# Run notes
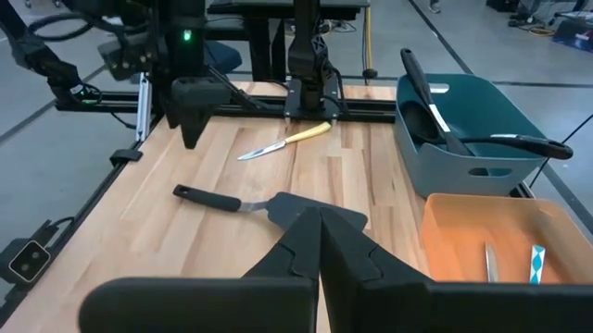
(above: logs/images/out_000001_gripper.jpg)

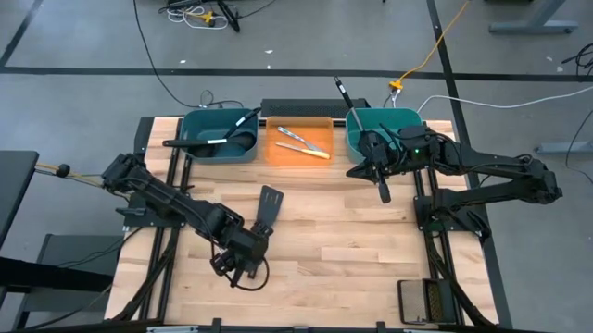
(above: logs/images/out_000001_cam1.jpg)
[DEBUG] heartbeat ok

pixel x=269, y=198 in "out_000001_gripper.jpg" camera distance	52.0cm
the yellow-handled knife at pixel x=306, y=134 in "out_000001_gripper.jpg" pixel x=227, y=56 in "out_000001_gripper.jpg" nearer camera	The yellow-handled knife at pixel x=306, y=134 in "out_000001_gripper.jpg"
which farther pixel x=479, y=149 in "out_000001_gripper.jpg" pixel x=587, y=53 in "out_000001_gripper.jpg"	Pixel x=587, y=53 in "out_000001_gripper.jpg"
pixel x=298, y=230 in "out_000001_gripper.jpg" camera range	8.2cm
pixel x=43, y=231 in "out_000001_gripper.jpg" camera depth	42.8cm
